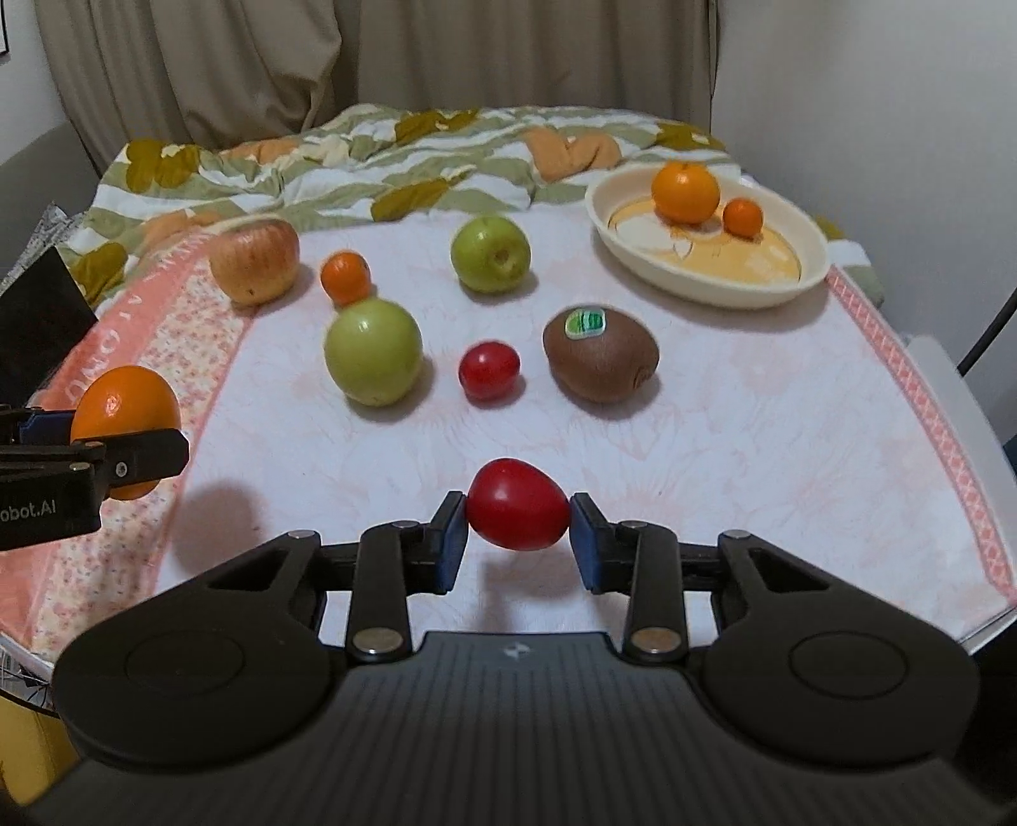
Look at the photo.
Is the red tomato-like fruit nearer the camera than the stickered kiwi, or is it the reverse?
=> The red tomato-like fruit.
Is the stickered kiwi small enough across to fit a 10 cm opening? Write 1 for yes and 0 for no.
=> 1
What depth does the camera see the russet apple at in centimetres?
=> 28.9 cm.
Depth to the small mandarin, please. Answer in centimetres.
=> 29.9 cm.
